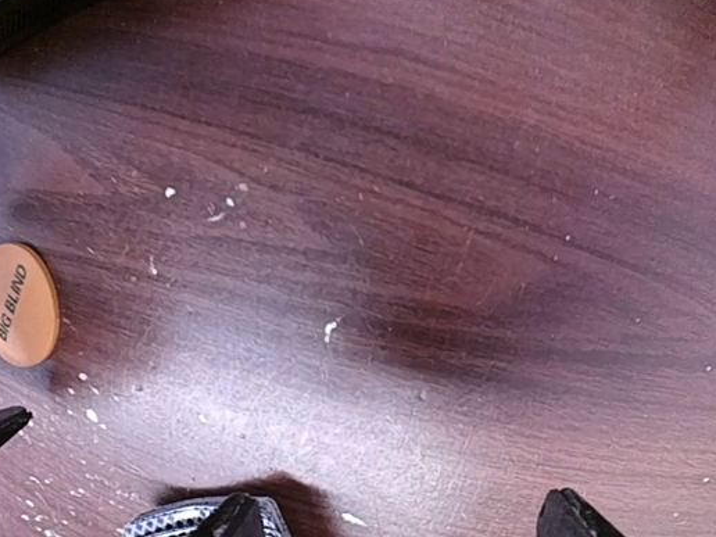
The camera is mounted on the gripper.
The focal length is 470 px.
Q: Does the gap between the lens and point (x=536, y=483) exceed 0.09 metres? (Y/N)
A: Y
